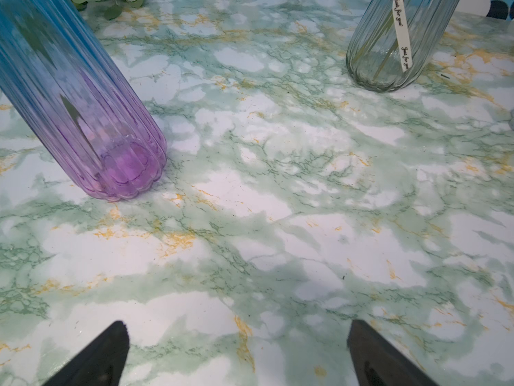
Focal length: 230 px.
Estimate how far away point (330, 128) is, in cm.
30.6
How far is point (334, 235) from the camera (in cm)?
24.4
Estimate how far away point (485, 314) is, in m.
0.210
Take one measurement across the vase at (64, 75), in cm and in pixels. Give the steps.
True size ≈ 7.5 cm
Edges: (18, 112), (101, 46)
Size in pixels = √((101 − 18)² + (112 − 46)²) = 106 px
